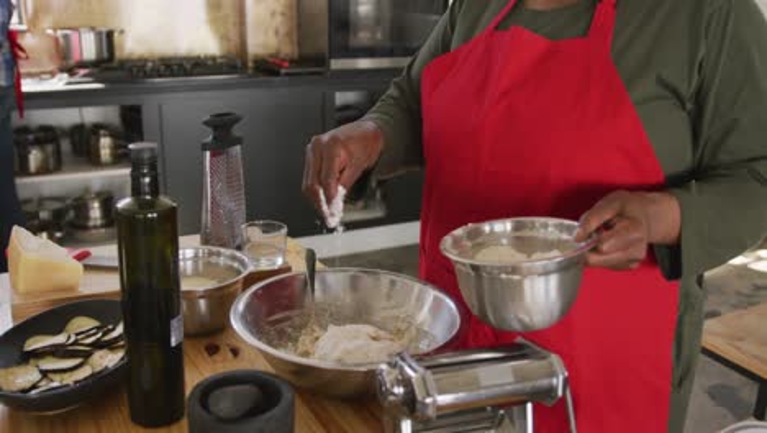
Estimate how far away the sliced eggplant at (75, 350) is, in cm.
102.1
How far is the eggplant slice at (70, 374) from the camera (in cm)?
97.4
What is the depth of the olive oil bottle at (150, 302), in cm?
90.2
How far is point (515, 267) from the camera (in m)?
0.85
